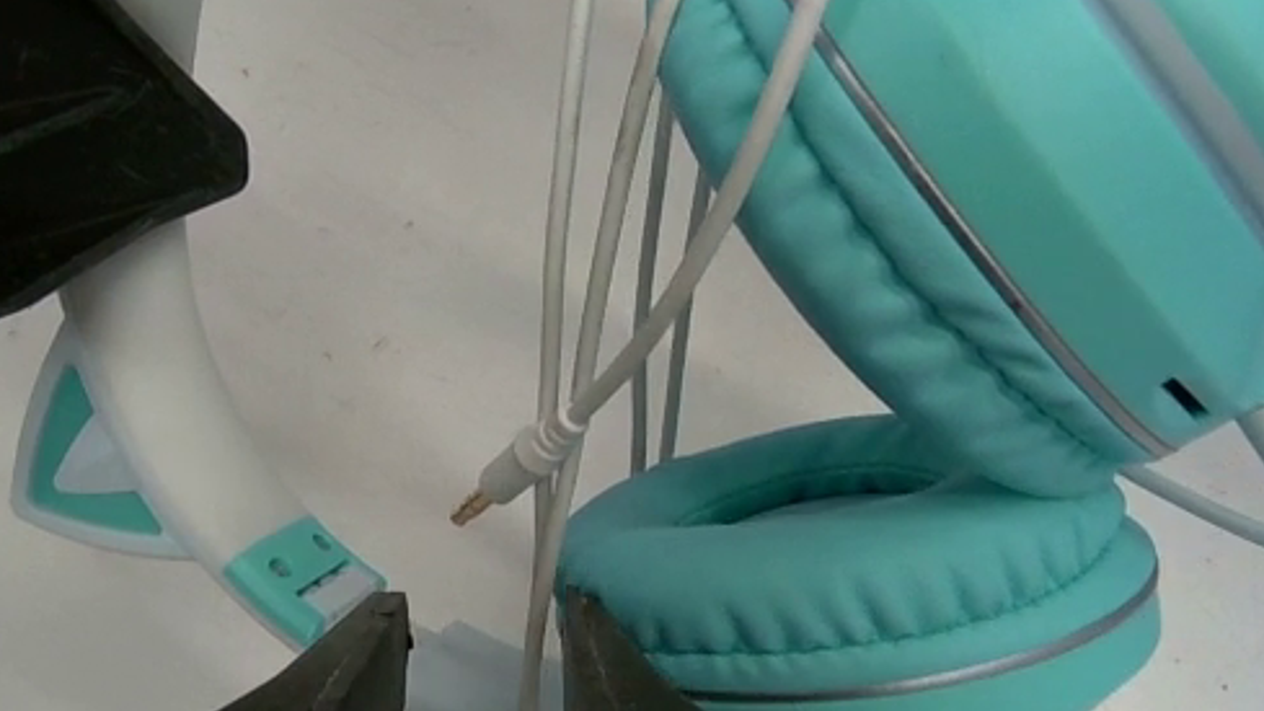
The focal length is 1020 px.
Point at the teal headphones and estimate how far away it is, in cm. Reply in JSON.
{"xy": [1061, 151], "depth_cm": 9.3}
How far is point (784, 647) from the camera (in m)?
0.12
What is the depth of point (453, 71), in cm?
36.7
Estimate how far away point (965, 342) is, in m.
0.10
